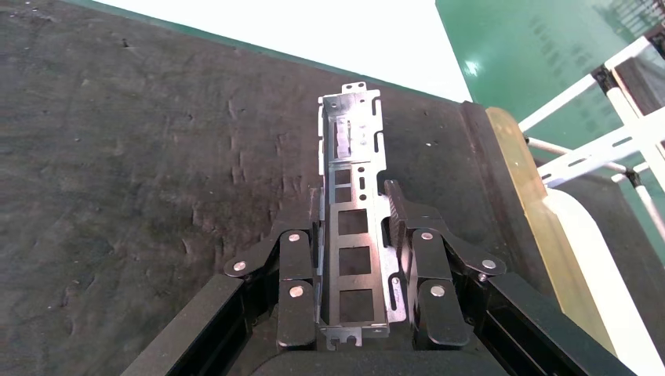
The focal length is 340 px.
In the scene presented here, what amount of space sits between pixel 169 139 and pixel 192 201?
0.04m

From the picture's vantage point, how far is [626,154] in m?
0.36

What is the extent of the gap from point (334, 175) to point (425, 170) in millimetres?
99

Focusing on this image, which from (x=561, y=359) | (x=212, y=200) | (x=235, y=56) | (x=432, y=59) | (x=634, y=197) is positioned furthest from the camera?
(x=634, y=197)

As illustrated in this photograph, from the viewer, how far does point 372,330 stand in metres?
0.13

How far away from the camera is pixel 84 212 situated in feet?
0.48

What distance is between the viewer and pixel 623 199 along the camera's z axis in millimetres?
1209

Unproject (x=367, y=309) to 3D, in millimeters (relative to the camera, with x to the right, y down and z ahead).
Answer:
(14, 48, 139)

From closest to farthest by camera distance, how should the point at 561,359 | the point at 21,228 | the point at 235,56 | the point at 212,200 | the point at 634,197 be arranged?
the point at 561,359
the point at 21,228
the point at 212,200
the point at 235,56
the point at 634,197

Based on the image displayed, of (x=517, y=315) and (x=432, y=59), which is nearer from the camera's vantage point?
(x=517, y=315)

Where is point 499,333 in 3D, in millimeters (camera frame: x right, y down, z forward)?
(48, 41, 98)

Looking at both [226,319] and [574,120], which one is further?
[574,120]

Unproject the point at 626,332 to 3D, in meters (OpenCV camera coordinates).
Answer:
(0.281, 0.135, 0.324)

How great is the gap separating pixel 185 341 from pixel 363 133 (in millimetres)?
136

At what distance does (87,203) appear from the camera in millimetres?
150

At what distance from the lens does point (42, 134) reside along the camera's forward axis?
0.15 m

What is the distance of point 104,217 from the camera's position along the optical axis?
0.493 feet

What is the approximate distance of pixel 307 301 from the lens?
0.09m

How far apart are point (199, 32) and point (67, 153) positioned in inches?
4.54

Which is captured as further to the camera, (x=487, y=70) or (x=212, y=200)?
(x=487, y=70)

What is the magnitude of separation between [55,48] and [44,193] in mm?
84

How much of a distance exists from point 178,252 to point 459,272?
0.12m

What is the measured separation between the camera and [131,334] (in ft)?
0.44
